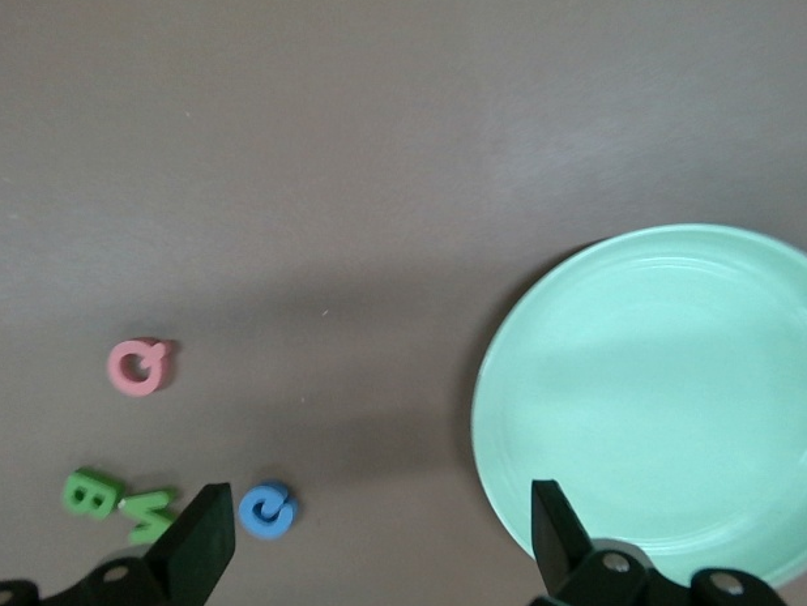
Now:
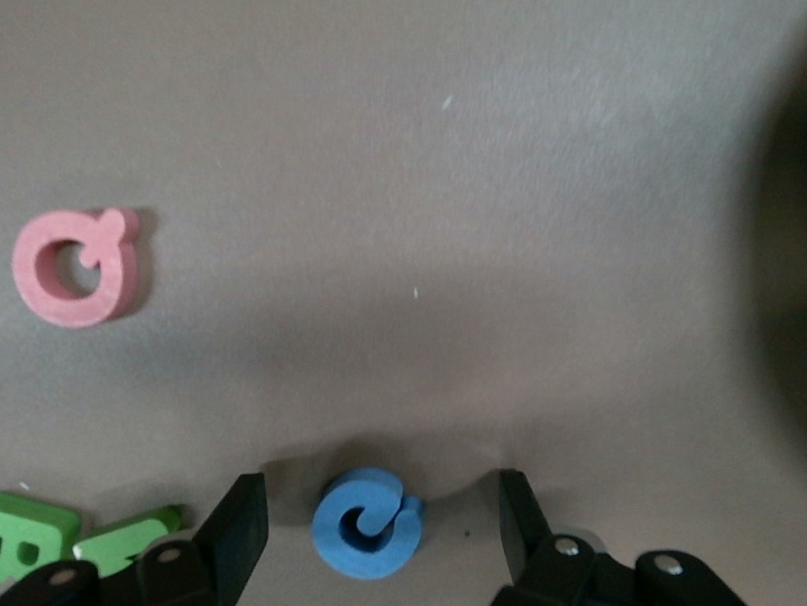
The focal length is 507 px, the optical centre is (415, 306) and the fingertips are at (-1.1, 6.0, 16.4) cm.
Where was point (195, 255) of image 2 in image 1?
[199, 365]
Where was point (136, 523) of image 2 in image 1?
[152, 492]
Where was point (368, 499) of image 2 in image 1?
[267, 498]
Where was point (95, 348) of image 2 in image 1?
[144, 405]
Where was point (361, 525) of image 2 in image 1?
[263, 511]
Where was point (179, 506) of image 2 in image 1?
[175, 487]
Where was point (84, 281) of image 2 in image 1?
[141, 371]
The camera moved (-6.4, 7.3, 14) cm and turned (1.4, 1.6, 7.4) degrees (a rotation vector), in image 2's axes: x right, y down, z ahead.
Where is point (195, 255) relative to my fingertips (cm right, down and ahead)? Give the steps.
In image 1: (199, 365)
Lens distortion: small
Without the rotation = (199, 365) rotated by (-1.4, -1.6, -7.4) degrees = (192, 407)
Shift in y = 407 - 255 = 152 px
Pixels from centre = 407 - 306 = 101 px
Depth = (focal length * move down - pixels from centre * move ahead) / shift = (507 * 7.3 - 101 * 14) / 152 = (3701.1 - 1414) / 152 = 2287.1 / 152 = 15.0 cm
Right of the camera = (x - centre x) * depth / focal length = (195 - 415) * 15.0 / 507 = -6.5 cm
Down from the camera = (y - centre y) * depth / focal length = (255 - 306) * 15.0 / 507 = -1.5 cm
Offset = (right, down, depth) - fingertips = (-6.5, -1.5, 15.0) - (-1.1, 6.0, 16.4) = (-5.4, -7.5, -1.4) cm
Between the fingers? no
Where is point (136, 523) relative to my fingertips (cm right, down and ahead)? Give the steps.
In image 1: (152, 492)
Lens distortion: small, but there's too little parallax to triangulate reliably
Depth by eye ~ 15.1 cm
Right of the camera = (x - centre x) * depth / focal length = (136 - 415) * 15.1 / 507 = -8.3 cm
Down from the camera = (y - centre y) * depth / focal length = (523 - 306) * 15.1 / 507 = 6.5 cm
Offset = (right, down, depth) - fingertips = (-8.3, 6.5, 15.1) - (-1.1, 6.0, 16.4) = (-7.2, 0.5, -1.3) cm
Between the fingers? no
